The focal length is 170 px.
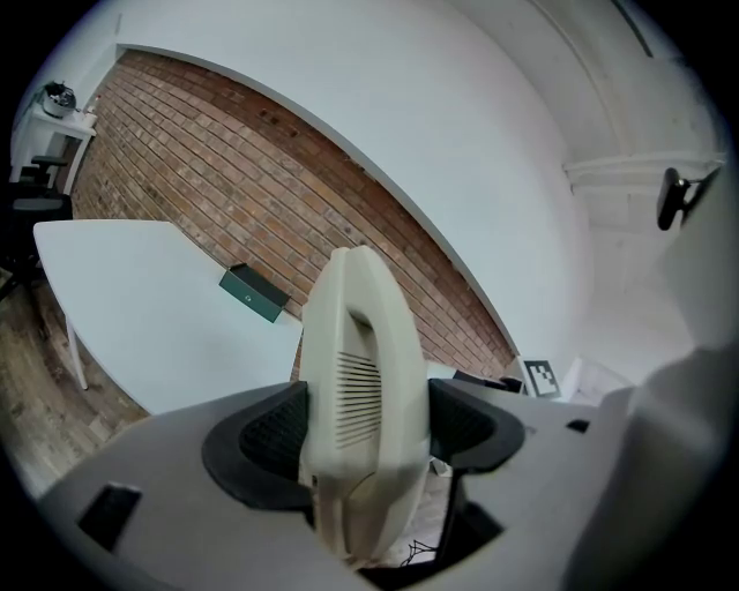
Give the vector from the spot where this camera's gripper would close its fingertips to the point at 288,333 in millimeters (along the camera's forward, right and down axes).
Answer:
(519, -321, 91)

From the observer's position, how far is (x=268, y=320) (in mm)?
591

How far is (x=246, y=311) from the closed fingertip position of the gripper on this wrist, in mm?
615

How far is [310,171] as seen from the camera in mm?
612

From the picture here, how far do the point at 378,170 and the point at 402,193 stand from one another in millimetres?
125

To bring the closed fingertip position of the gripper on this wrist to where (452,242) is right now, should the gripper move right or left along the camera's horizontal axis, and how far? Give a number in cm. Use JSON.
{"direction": "right", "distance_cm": 34.2}

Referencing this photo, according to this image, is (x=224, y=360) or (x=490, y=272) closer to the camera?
(x=224, y=360)

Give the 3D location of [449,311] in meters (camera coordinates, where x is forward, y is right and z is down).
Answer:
(0.958, 0.466, 0.090)

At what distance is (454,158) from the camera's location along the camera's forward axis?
58.2cm

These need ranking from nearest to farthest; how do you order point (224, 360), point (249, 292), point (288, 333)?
point (224, 360), point (249, 292), point (288, 333)

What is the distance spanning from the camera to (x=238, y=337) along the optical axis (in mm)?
433

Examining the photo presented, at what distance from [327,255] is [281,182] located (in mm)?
366

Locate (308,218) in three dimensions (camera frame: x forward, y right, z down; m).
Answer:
(0.665, -0.250, -0.319)

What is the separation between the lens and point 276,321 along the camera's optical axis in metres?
0.629

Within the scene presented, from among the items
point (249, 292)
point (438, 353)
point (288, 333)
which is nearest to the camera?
point (249, 292)

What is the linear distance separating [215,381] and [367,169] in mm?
826

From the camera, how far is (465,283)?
3.056ft

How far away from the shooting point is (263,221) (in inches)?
24.52

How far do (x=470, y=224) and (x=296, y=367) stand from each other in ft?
3.576

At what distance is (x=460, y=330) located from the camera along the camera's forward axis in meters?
1.024

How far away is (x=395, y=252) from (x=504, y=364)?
1465 millimetres

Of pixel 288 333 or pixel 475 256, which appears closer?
pixel 288 333

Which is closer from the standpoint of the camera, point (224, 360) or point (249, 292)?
point (224, 360)

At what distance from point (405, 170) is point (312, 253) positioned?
496 millimetres

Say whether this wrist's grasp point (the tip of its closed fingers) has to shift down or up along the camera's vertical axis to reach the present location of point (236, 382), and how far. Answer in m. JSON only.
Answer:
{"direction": "down", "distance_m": 0.153}

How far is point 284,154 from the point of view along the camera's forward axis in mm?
565

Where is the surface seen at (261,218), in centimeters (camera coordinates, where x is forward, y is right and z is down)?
(61.8, -44.4, -31.8)
